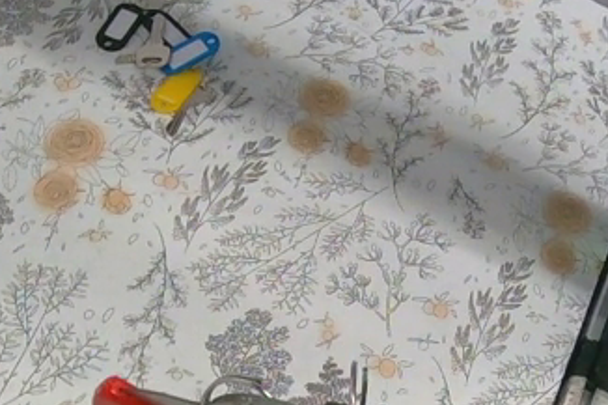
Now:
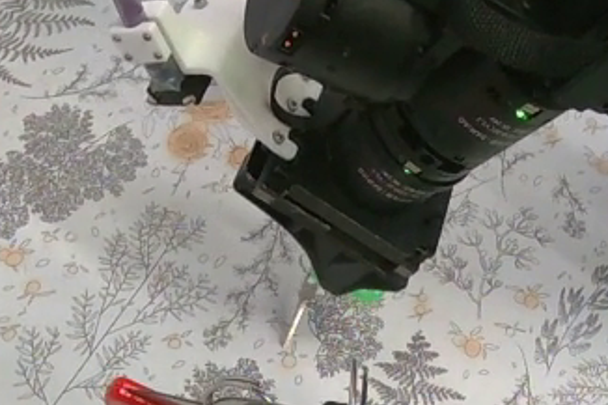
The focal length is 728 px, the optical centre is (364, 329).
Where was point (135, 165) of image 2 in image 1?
[0, 222]
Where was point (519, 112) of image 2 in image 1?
moved
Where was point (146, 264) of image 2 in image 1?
[26, 329]
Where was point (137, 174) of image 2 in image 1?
[3, 232]
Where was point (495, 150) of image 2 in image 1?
moved
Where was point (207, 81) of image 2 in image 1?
moved
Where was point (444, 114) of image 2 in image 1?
moved
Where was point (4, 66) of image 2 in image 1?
out of view
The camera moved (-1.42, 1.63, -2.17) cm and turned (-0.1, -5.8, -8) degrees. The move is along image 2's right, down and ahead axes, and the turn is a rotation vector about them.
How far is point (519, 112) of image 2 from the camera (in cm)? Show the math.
Same point in image 1: it moved, so can't triangulate
Depth ~ 26.0 cm
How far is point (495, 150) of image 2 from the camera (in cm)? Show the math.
Same point in image 1: it moved, so can't triangulate
Depth ~ 28.4 cm
